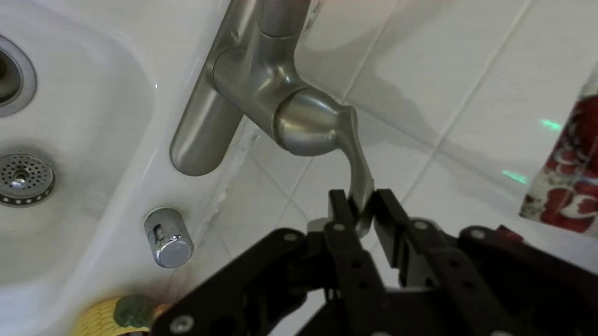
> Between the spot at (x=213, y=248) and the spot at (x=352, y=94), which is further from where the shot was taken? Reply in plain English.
The spot at (x=213, y=248), I'd say.
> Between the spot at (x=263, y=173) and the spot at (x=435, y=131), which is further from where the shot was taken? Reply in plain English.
The spot at (x=263, y=173), I'd say.
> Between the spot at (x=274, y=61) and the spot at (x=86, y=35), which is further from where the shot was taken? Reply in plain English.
The spot at (x=86, y=35), I'd say.
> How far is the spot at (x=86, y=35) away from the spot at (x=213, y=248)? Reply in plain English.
~12.6 inches
